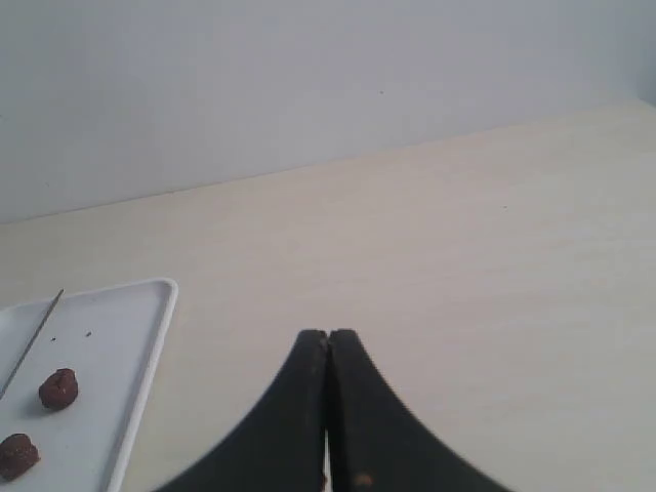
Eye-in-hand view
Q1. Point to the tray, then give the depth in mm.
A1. x=144, y=364, 407 millimeters

